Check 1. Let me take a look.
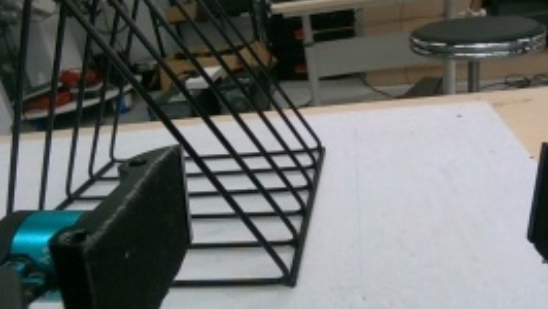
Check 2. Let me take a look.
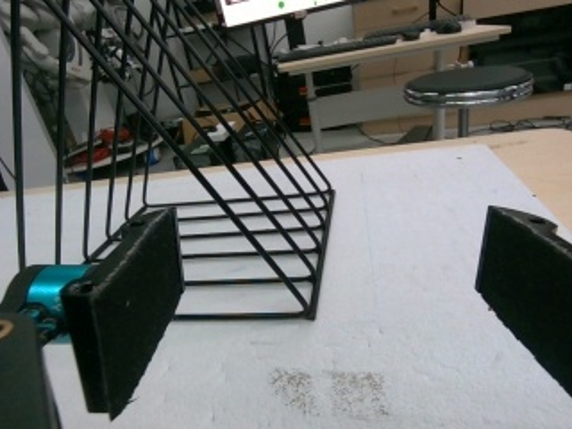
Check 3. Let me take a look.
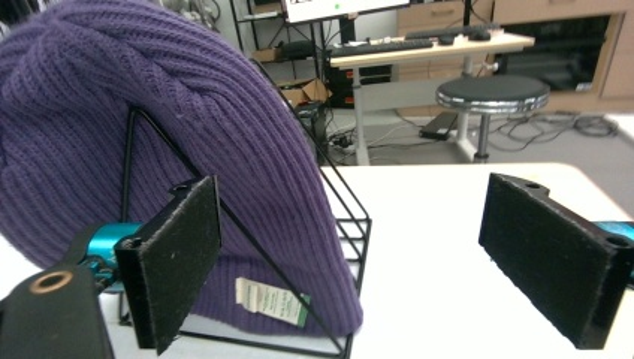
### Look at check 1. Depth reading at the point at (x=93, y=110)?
298.5 centimeters from the camera.

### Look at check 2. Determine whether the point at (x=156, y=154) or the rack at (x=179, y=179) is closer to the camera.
The rack at (x=179, y=179) is closer to the camera.

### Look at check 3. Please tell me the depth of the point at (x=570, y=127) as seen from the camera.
Somewhere near 204.2 centimeters.

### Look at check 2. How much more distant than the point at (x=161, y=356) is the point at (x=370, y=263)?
It's 4.3 centimeters deeper.

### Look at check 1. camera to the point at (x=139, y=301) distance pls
Roughly 8.0 centimeters.

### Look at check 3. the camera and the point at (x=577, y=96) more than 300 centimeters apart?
Nope

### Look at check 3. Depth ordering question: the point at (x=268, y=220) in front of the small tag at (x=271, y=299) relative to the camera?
Yep

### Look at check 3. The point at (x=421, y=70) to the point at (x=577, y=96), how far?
About 107.2 centimeters.

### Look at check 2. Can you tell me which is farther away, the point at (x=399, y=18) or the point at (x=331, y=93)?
That's the point at (x=331, y=93).

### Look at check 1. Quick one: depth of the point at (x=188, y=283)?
23.9 centimeters, roughly.

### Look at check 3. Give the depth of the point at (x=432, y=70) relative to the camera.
The depth is 235.4 centimeters.

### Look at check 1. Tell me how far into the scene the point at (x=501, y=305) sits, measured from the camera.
18.9 centimeters.

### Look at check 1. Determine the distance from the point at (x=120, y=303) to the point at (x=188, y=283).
Roughly 17.2 centimeters in a straight line.

